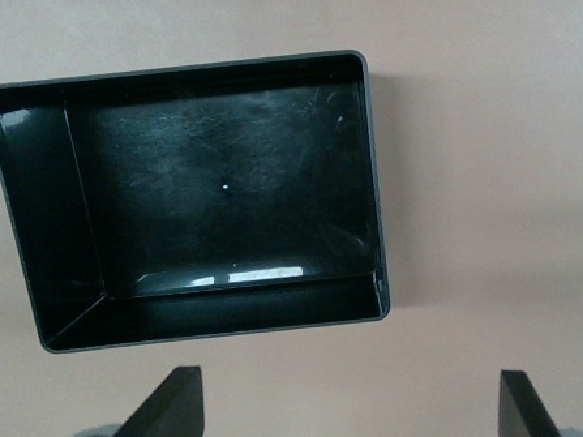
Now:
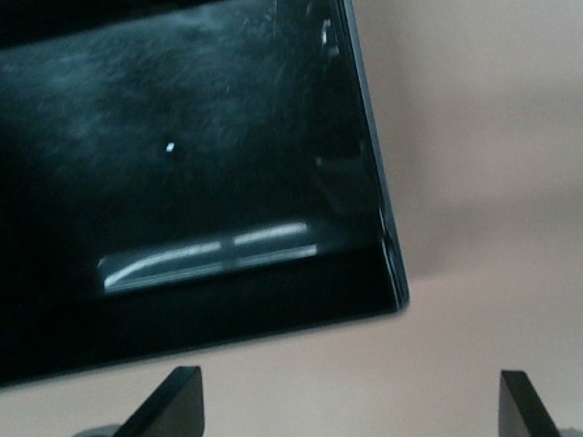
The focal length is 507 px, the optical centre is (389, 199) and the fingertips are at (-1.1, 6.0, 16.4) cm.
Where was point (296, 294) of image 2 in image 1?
[308, 300]
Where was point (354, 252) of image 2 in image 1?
[351, 278]
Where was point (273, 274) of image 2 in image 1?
[288, 289]
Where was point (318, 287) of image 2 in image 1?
[325, 297]
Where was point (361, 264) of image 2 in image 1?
[356, 286]
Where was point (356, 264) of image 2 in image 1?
[352, 286]
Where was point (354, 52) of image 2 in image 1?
[368, 133]
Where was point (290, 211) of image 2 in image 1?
[307, 243]
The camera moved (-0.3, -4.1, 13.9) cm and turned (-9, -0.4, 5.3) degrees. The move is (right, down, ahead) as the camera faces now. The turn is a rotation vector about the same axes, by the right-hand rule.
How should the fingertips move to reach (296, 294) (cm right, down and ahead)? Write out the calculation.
Match in image 1: (308, 300)
Lens distortion: small
Without the rotation = (308, 300) rotated by (9, 0.4, -5.3) degrees = (319, 226)
Parallax in y = 226 - 294 = -68 px
Pixels from centre = 226 - 199 = 27 px
Depth = (focal length * move down - pixels from centre * move ahead) / parallax = (507 * (-4.1) - 27 * 13.9) / (-68) = (-2078.7 - 375.3) / (-68) = -2454 / (-68) = 36.1 cm
Right of the camera = (x - centre x) * depth / focal length = (296 - 389) * 36.1 / 507 = -6.6 cm
Down from the camera = (y - centre y) * depth / focal length = (294 - 199) * 36.1 / 507 = 6.8 cm
Offset = (right, down, depth) - fingertips = (-6.6, 6.8, 36.1) - (-1.1, 6.0, 16.4) = (-5.5, 0.8, 19.7) cm
Between the fingers? no
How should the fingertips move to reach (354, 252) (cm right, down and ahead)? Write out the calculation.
Match in image 1: (351, 278)
Lens distortion: small
Without the rotation = (351, 278) rotated by (9, 0.4, -5.3) degrees = (359, 201)
Parallax in y = 201 - 252 = -51 px
Pixels from centre = 201 - 199 = 2 px
Depth = (focal length * move down - pixels from centre * move ahead) / parallax = (507 * (-4.1) - 2 * 13.9) / (-51) = (-2078.7 - 27.8) / (-51) = -2106.5 / (-51) = 41.3 cm
Right of the camera = (x - centre x) * depth / focal length = (354 - 389) * 41.3 / 507 = -2.9 cm
Down from the camera = (y - centre y) * depth / focal length = (252 - 199) * 41.3 / 507 = 4.3 cm
Offset = (right, down, depth) - fingertips = (-2.9, 4.3, 41.3) - (-1.1, 6.0, 16.4) = (-1.8, -1.7, 24.9) cm
Between the fingers? no
